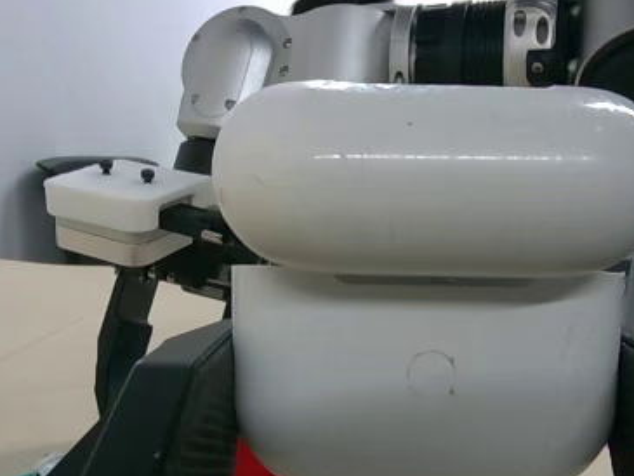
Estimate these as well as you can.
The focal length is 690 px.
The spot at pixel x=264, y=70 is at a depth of 0.289 meters.
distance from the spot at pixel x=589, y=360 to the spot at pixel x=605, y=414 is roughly 0.008 meters
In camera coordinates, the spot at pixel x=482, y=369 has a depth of 0.081 meters.
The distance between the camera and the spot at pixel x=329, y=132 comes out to 0.078 meters.
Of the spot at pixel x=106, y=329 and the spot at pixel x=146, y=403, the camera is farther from the spot at pixel x=106, y=329.
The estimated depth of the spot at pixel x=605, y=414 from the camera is 0.082 meters.
